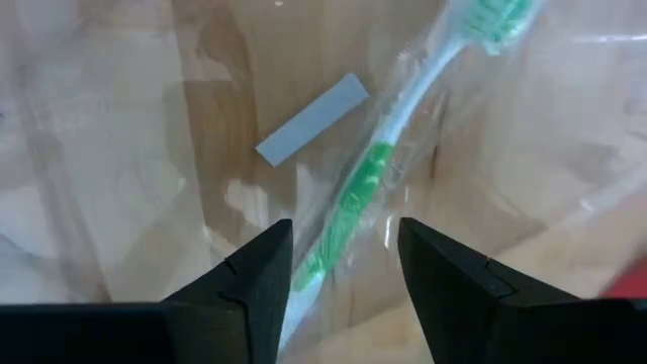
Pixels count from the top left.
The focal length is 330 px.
Check the distance from my fingertips to the green-and-white toothbrush at pixel (389, 151). Round it. Roughly 3 cm.
